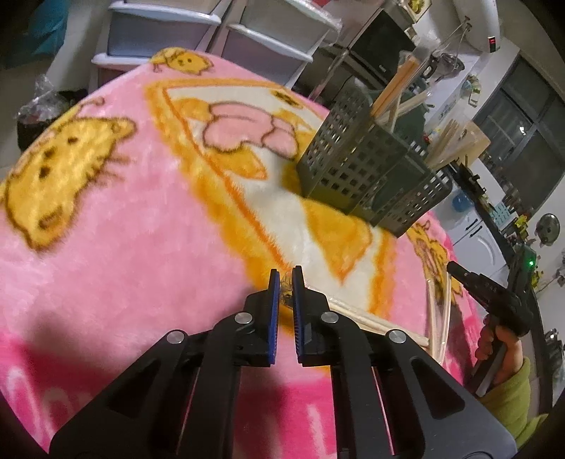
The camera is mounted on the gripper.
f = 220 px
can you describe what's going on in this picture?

a black gripper reaches over a table covered with a pink cloth printed with yellow cartoon animals, with a few chopsticks lying on it. a dark mesh holder full of utensils stands at the far side, and a hand on the right is holding another black gripper. there are stacked plastic drawers and a kitchen area in the background.

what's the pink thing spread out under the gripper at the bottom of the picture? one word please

tablecloth

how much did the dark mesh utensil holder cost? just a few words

can't tell from the photo

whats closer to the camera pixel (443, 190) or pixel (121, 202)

Pixel (121, 202)

